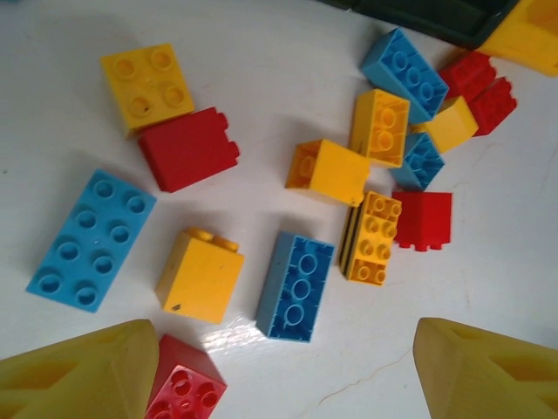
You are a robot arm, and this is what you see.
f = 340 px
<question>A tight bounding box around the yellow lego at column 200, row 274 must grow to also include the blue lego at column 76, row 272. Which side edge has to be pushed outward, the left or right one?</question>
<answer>left</answer>
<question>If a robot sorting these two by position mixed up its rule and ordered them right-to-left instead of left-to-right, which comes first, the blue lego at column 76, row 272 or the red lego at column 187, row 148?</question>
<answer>the red lego</answer>
